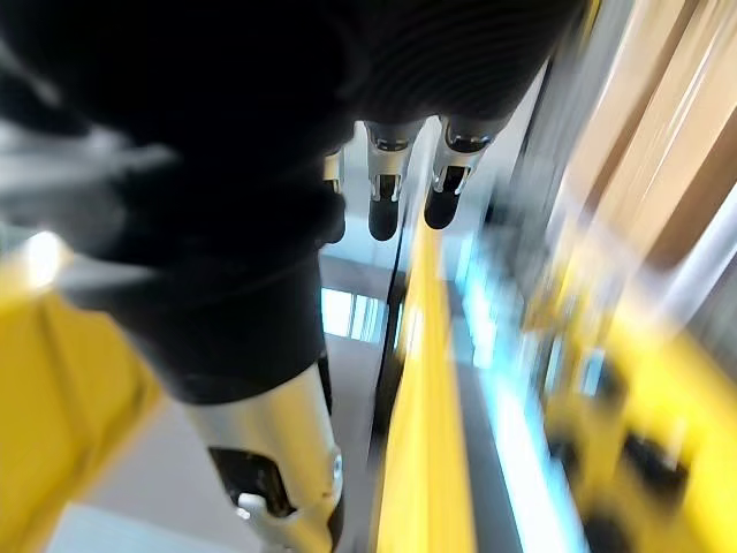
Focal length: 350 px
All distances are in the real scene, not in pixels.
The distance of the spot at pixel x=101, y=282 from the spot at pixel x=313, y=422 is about 6.0 centimetres.
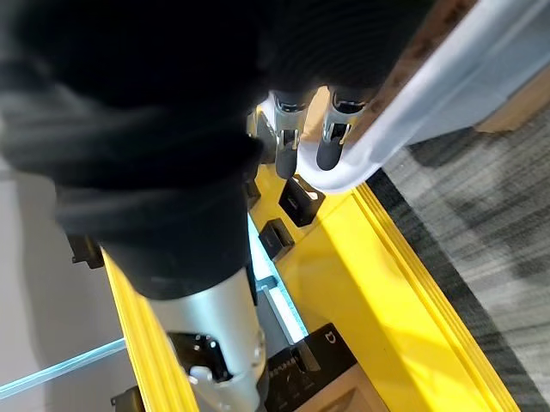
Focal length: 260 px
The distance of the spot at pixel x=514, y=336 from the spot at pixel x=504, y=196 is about 29.8 centimetres.
